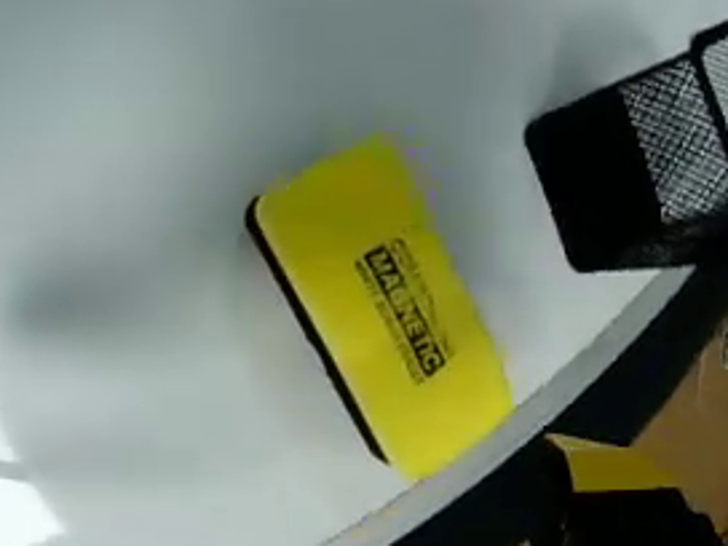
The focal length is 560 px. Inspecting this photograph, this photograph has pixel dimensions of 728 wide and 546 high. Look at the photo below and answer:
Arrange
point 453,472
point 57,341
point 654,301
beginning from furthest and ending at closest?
point 654,301, point 453,472, point 57,341

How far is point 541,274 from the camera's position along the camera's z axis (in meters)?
0.236

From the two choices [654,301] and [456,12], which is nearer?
[456,12]

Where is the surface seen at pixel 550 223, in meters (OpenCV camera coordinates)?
(0.083, -0.019, 0.239)

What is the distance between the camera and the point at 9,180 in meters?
0.154

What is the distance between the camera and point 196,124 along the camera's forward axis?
180mm

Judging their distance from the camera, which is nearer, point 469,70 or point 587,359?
point 469,70

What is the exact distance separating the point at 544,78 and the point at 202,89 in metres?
0.157

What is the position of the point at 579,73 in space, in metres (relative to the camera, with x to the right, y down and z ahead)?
(0.111, -0.092, 0.253)

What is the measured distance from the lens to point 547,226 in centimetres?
23.8

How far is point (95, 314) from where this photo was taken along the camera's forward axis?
165mm

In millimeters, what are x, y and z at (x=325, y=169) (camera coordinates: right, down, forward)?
(-12, -32, 171)

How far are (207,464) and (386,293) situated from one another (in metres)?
0.082

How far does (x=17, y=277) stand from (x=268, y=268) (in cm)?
8.4

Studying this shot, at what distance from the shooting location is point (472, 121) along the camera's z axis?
224 mm

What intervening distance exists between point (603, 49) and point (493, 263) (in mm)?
138

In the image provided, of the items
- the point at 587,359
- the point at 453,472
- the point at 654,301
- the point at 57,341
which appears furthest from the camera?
the point at 654,301

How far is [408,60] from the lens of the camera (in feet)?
0.700

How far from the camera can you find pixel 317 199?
170mm

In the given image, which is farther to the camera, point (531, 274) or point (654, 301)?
point (654, 301)

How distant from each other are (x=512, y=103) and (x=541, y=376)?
0.382ft

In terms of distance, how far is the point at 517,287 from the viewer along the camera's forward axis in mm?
230

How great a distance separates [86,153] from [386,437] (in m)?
0.135
